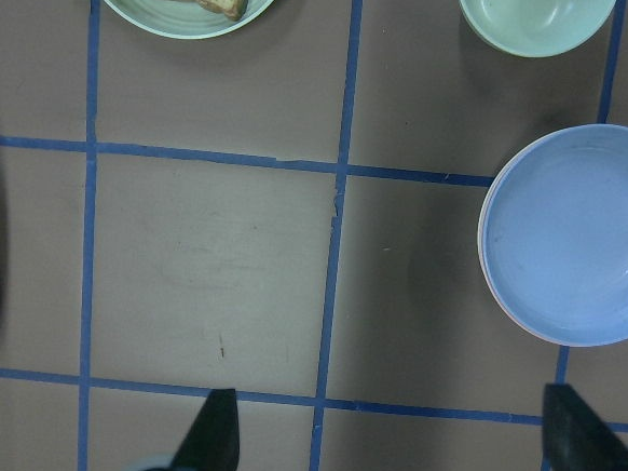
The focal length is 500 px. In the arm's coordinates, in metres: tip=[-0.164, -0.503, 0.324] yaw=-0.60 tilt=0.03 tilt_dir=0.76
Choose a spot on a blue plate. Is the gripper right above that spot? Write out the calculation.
Blue plate: pixel (584, 232)
Going straight down, the gripper lands at: (361, 247)
Error right in the picture: about 0.218 m
Error up in the picture: about 0.011 m
Picture right, in the arm's axes = (cos(yaw), sin(yaw)) = (cos(-0.60), sin(-0.60)) = (0.825, -0.565)
Picture up, in the arm's axes = (-sin(yaw), cos(yaw)) = (0.565, 0.825)
Move = error right * picture right + error up * picture up = 0.218 * (0.825, -0.565) + 0.011 * (0.565, 0.825) = (0.186, -0.114) m
Goal = tip + move = (-0.164, -0.503) + (0.186, -0.114) = (0.022, -0.617) m
Length of the move = sqrt(0.186^2 + (-0.114)^2) = 0.218 m
Lined up (within 0.02 m)? 0.218 >= 0.02, so no
